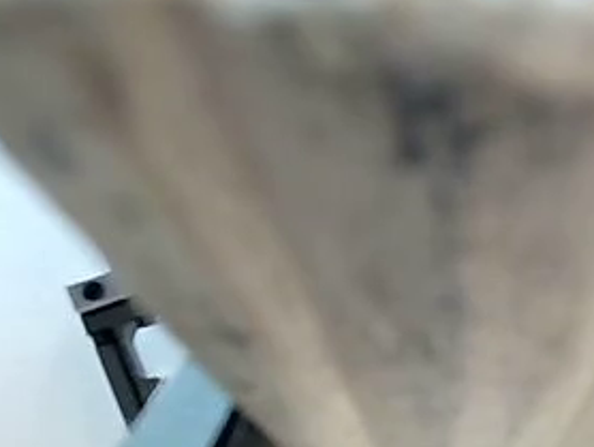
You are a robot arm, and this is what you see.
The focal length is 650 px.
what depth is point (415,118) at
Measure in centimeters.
4.3 cm.

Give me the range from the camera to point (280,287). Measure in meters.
0.054 m.

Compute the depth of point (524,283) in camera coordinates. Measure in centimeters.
4.7 cm.

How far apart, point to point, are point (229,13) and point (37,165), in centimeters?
1.8 cm.

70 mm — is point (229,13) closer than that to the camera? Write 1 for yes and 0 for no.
1

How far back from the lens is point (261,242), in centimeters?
5.1 cm.

